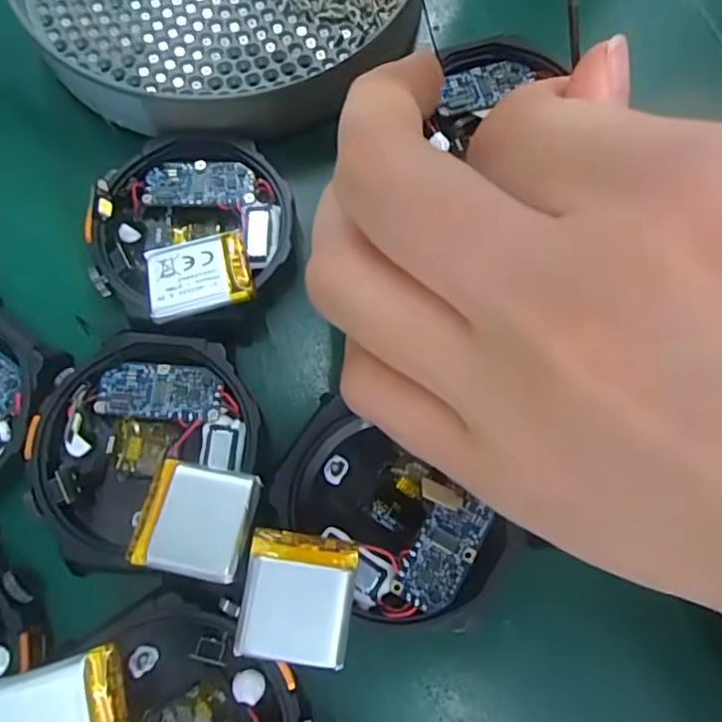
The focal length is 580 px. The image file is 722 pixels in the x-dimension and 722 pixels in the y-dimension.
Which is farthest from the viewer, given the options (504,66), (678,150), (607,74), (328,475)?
(504,66)

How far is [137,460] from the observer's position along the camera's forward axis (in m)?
0.132

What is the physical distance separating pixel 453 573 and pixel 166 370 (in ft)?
0.253

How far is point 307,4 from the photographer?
161 millimetres

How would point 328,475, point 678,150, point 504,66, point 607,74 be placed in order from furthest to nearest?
point 504,66, point 328,475, point 607,74, point 678,150

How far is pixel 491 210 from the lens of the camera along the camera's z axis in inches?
3.31

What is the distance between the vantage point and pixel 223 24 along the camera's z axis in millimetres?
160

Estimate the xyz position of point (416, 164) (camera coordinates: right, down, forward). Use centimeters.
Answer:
(0.8, -3.0, 8.8)

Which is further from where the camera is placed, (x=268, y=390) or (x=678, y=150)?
(x=268, y=390)

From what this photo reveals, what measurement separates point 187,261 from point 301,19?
0.262 feet

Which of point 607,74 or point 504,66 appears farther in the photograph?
point 504,66

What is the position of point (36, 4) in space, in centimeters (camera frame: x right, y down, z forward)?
(-9.0, -9.9, 16.1)

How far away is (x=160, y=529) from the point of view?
0.117 meters

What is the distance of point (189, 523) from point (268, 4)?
14.0 centimetres

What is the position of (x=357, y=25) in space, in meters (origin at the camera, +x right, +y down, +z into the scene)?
(-0.001, -0.092, 0.160)

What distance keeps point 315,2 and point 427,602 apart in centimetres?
15.7

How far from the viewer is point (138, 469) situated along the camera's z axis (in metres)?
0.131

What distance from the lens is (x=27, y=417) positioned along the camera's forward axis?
128 millimetres

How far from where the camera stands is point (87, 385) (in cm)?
13.1

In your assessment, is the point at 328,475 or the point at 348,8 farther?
the point at 348,8

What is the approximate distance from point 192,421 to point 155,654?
1.92 inches

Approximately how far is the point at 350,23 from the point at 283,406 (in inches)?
4.23

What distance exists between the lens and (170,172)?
0.487ft
